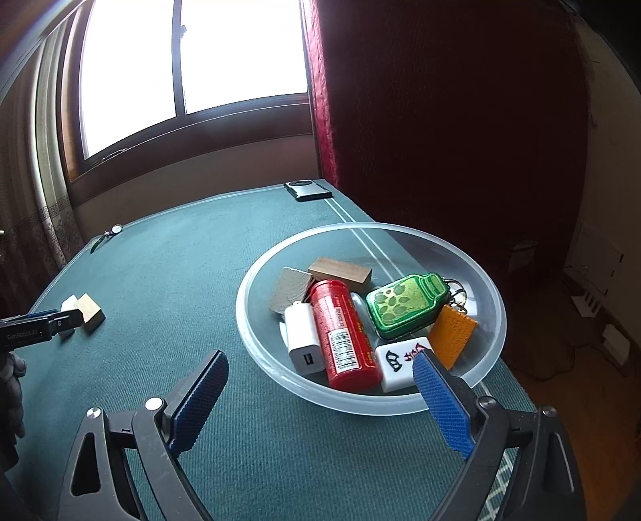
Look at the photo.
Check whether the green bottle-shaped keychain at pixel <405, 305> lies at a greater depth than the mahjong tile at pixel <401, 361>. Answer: Yep.
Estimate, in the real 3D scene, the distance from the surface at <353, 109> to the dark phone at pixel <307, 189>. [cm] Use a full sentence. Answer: The direct distance between the surface at <353, 109> and the dark phone at pixel <307, 189> works out to 22.7 centimeters.
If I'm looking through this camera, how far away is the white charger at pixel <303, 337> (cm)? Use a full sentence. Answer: The white charger at pixel <303, 337> has a depth from the camera of 15.9 centimeters.
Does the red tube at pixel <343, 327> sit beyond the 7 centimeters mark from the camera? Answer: Yep.
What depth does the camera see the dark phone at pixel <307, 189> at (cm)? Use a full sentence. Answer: Measured from the camera, the dark phone at pixel <307, 189> is 52.8 centimeters away.
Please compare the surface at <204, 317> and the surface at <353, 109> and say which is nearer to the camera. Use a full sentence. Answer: From the camera's viewpoint, the closer of the surface at <204, 317> and the surface at <353, 109> is the surface at <204, 317>.
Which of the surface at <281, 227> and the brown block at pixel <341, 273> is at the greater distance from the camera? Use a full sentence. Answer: In this photo, of the surface at <281, 227> and the brown block at pixel <341, 273>, the more distant one is the surface at <281, 227>.
